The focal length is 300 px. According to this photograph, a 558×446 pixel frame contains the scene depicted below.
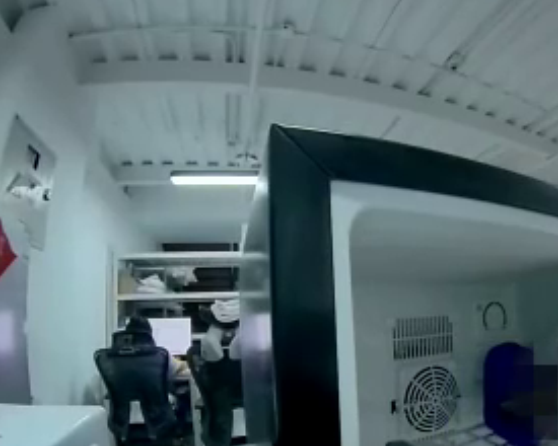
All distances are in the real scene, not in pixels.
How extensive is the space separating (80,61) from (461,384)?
273.5cm

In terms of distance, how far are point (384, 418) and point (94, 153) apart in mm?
3383

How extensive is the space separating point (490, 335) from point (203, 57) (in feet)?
7.927

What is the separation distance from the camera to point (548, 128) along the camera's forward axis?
2.433m

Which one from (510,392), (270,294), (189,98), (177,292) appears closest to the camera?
(270,294)

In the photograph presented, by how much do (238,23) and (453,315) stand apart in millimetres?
2139

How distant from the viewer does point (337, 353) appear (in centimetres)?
9.6

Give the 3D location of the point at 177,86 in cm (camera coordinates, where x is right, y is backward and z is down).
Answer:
(-72.5, -217.4, -98.3)

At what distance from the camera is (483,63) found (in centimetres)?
193.4

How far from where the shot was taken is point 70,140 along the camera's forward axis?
2041mm

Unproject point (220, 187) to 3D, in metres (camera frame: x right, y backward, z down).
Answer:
(-0.736, -3.938, -0.452)

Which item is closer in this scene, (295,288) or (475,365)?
(295,288)

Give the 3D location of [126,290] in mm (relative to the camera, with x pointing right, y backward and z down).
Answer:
(-1644, -3136, 668)

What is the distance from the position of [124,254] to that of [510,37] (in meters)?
4.035

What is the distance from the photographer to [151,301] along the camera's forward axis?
314.7cm

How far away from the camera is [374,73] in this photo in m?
2.245

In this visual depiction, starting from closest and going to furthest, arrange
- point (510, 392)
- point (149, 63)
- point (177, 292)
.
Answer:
point (510, 392)
point (149, 63)
point (177, 292)

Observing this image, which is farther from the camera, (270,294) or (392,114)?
(392,114)

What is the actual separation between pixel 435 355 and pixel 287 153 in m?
0.320

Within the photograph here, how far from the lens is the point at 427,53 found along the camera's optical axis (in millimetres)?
1973

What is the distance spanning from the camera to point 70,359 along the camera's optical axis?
6.480 ft

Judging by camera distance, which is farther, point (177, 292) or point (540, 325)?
point (177, 292)

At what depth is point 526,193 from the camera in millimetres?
133
